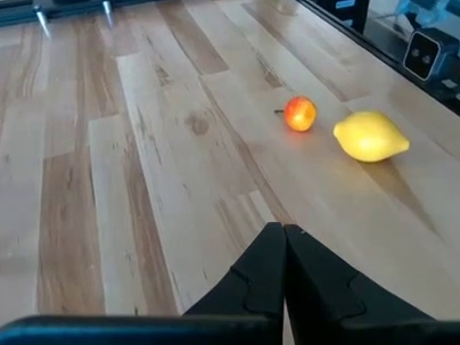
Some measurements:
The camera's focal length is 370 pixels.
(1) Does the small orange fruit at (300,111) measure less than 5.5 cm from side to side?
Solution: yes
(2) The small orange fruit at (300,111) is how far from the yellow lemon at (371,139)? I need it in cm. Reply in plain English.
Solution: The small orange fruit at (300,111) lies at a distance from the yellow lemon at (371,139) of about 7.8 cm.
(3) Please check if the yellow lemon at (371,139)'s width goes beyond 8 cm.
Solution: no
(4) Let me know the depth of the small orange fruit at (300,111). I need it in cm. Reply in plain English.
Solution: In this image, the depth of the small orange fruit at (300,111) is roughly 35.5 cm.
